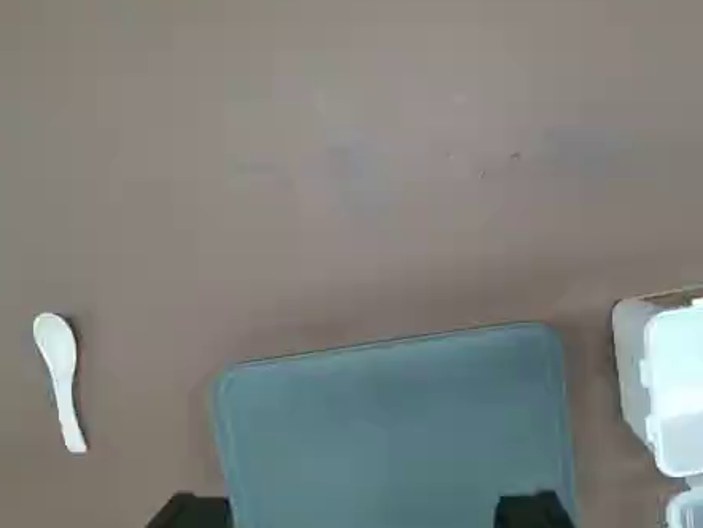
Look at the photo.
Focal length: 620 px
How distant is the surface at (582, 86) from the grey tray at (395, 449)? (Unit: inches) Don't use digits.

sixteen inches

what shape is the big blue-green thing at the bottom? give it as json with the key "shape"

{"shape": "rectangle with rounded corners"}

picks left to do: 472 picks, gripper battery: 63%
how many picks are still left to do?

there are 472 picks left to do.

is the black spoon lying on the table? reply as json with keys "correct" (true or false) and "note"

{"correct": false, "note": "the spoon is white, not black"}

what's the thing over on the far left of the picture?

it's a spoon.

